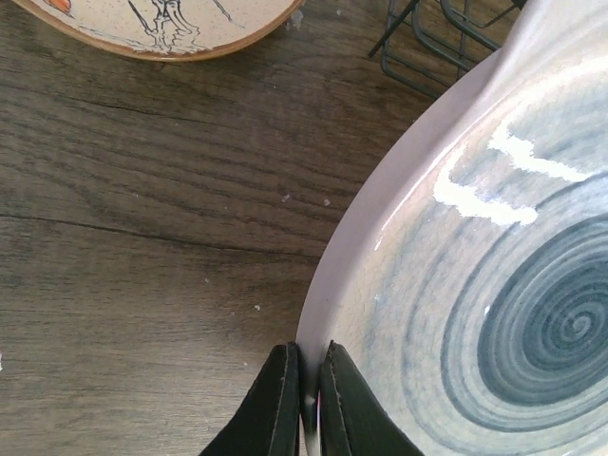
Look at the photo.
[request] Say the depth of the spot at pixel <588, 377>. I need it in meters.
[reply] 0.127 m
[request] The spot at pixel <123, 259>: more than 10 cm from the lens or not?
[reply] yes
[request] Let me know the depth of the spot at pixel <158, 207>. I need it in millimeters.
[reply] 182 mm
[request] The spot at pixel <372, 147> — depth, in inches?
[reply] 9.4 in
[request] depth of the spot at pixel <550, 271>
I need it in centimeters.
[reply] 11.6 cm
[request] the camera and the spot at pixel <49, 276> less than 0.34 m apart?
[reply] yes
